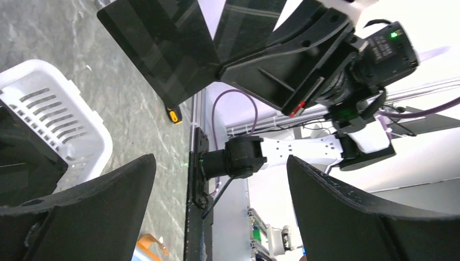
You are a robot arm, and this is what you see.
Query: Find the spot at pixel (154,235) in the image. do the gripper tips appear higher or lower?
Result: The gripper tips are higher in the image.
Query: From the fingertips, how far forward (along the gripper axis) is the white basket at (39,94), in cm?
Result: Looks like 7.5 cm.
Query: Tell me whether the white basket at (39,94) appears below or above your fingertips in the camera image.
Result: In the camera image, the white basket at (39,94) is above the fingertips.
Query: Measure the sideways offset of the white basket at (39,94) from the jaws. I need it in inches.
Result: Close to 6.5 in to the left.
